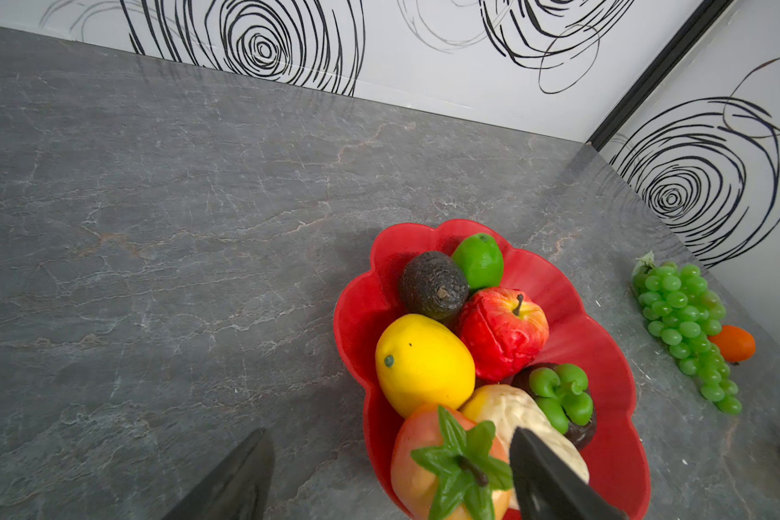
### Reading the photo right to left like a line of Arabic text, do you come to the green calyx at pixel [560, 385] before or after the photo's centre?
Before.

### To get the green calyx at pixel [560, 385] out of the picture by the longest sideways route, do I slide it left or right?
Left.

